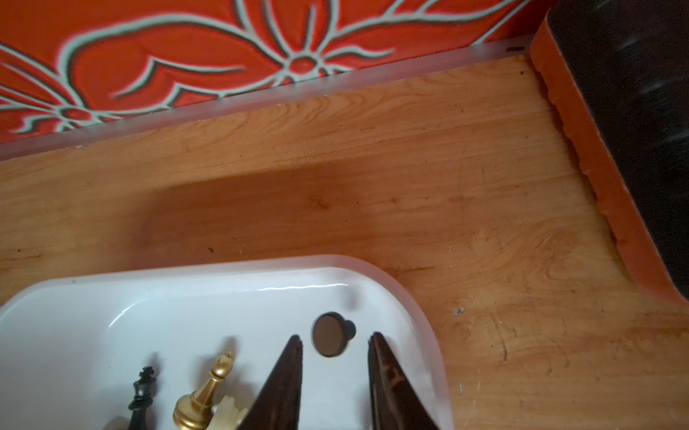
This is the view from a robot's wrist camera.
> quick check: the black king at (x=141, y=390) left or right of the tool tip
left
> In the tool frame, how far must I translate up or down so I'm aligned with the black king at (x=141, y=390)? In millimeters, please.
down: 91 mm
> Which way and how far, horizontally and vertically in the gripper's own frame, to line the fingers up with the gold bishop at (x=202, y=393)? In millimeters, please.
left: 88 mm and down: 83 mm
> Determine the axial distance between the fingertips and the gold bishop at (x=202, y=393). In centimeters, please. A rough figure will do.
3 cm
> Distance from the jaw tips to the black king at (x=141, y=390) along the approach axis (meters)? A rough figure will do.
0.03 m
